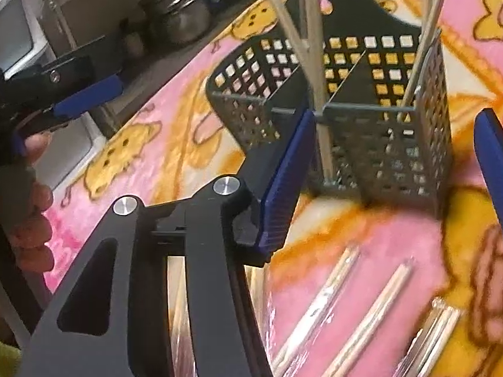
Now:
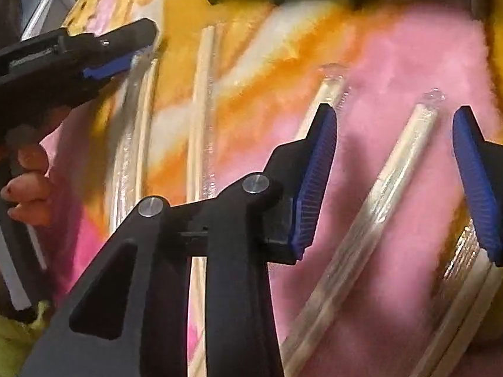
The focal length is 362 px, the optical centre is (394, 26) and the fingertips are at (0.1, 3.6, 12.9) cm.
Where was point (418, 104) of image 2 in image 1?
[400, 264]
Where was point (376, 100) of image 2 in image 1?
[376, 260]
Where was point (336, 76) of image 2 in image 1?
[354, 246]
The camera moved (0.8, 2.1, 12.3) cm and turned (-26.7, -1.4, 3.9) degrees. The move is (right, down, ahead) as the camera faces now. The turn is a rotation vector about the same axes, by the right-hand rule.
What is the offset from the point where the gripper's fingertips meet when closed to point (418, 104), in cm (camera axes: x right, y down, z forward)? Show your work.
Match in image 1: (400, 264)
Lens distortion: too large to triangulate
Estimated depth ≈ 13.5 cm
Right of the camera = (x - centre x) · depth / focal length = (418 - 394) · 13.5 / 362 = 0.9 cm
Down from the camera = (y - centre y) · depth / focal length = (104 - 26) · 13.5 / 362 = 2.9 cm
Offset = (right, down, depth) - fingertips = (0.9, 2.9, 13.5) - (0.1, 3.6, 12.9) = (0.8, -0.7, 0.6) cm
Between the fingers? maybe
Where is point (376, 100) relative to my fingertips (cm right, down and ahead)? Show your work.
Match in image 1: (376, 260)
Lens distortion: too large to triangulate
Estimated depth ≈ 14.3 cm
Right of the camera = (x - centre x) · depth / focal length = (376 - 394) · 14.3 / 362 = -0.7 cm
Down from the camera = (y - centre y) · depth / focal length = (100 - 26) · 14.3 / 362 = 2.9 cm
Offset = (right, down, depth) - fingertips = (-0.7, 2.9, 14.3) - (0.1, 3.6, 12.9) = (-0.8, -0.7, 1.4) cm
Between the fingers? no
